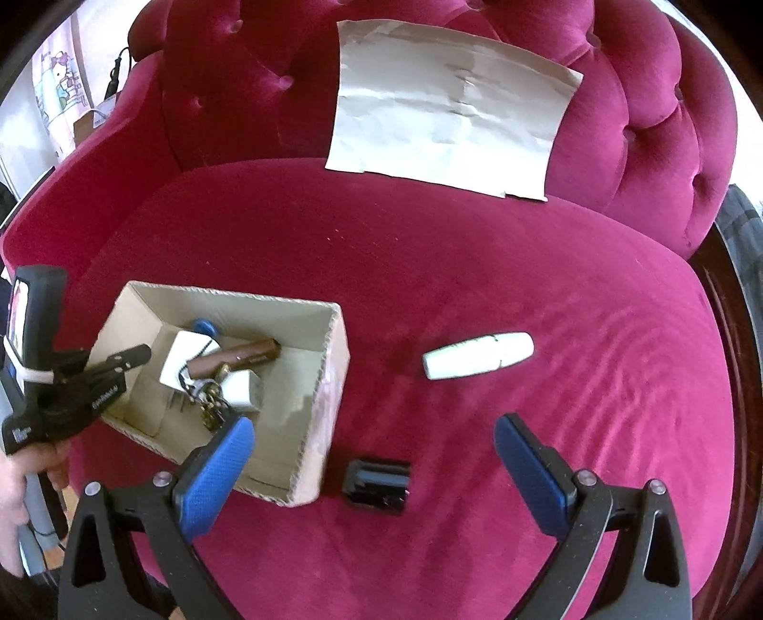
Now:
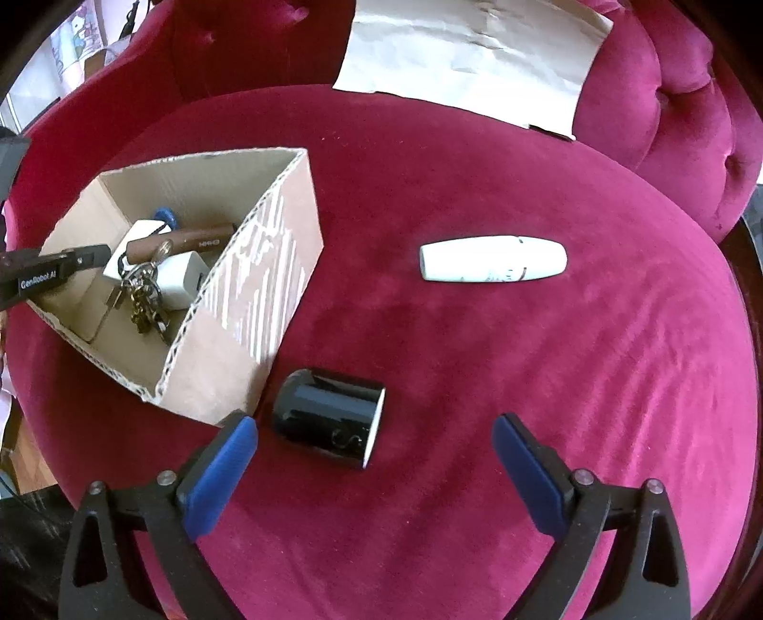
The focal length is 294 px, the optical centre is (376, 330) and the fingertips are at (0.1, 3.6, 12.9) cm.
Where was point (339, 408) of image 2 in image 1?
[387, 482]
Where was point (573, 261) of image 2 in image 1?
[542, 339]
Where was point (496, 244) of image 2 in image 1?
[478, 346]
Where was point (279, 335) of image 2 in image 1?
[331, 434]
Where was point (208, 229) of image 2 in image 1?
[254, 347]
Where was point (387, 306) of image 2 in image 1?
[404, 402]
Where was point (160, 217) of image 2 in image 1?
[203, 330]
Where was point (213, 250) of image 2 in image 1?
[262, 364]
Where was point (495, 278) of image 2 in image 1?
[478, 371]
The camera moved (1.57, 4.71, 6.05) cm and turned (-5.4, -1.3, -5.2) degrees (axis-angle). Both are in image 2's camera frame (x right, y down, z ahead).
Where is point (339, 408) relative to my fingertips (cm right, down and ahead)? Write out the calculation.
Match in image 1: (387, 482)
Lens distortion: noticeable, but triangulation still works here
Corrected for the turn = (387, 482) rotated by (5.4, 1.3, 5.2) degrees = (381, 449)
Shift in x = 381 − 339 = 42 px
Pixels from centre = 381 − 376 = 5 px
Depth = (focal length × move right − pixels from centre × move ahead) / shift = (294 × 1.57 − 5 × 6.05) / 42 = (461.58 − 30.25) / 42 = 431.33 / 42 = 10.3 cm
Right of the camera = (x − centre x) × depth / focal length = (339 − 376) × 10.3 / 294 = -1.3 cm
Down from the camera = (y − centre y) × depth / focal length = (408 − 330) × 10.3 / 294 = 2.7 cm
Offset = (right, down, depth) − fingertips = (-1.3, 2.7, 10.3) − (0.1, 3.6, 12.9) = (-1.4, -0.9, -2.6) cm
Between the fingers? maybe
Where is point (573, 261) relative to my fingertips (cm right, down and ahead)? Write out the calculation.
Match in image 1: (542, 339)
Lens distortion: too large to triangulate
Depth by eye ≈ 16.5 cm
Right of the camera ≈ 13.5 cm
Down from the camera ≈ -4.8 cm
Offset = (right, down, depth) − fingertips = (13.5, -4.8, 16.5) − (0.1, 3.6, 12.9) = (13.4, -8.4, 3.6) cm
Between the fingers? no
